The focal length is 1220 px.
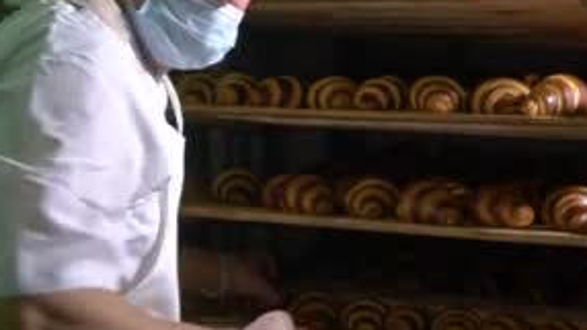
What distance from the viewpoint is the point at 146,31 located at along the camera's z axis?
5.20 ft

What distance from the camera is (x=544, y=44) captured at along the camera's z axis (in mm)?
2965

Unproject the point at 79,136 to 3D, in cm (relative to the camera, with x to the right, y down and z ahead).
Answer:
(-23, -3, 132)

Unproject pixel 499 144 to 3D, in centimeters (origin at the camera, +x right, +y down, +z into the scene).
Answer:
(51, -5, 308)

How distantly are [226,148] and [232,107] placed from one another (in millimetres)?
332

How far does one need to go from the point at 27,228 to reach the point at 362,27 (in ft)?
5.74

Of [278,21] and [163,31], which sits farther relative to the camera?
[278,21]

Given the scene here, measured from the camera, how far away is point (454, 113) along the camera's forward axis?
7.92 ft

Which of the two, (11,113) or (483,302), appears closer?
(11,113)

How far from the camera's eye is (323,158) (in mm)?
3065

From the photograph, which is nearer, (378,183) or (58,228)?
(58,228)

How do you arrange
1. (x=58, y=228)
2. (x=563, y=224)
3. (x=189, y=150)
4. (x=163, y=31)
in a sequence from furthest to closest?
1. (x=189, y=150)
2. (x=563, y=224)
3. (x=163, y=31)
4. (x=58, y=228)

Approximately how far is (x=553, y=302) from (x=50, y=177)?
1.74 m

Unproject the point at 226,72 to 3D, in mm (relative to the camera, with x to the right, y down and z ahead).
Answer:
(-153, -211, 2795)

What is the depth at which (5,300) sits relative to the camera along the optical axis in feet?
4.20

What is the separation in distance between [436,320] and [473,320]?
0.08 m

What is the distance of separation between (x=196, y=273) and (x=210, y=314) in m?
0.73

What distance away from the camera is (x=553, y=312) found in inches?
103

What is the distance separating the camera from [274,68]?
3033mm

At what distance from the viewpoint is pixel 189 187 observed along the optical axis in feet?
9.34

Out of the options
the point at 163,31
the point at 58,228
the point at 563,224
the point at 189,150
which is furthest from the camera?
the point at 189,150

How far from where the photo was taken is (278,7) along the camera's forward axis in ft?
8.40

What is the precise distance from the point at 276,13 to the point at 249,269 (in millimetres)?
599
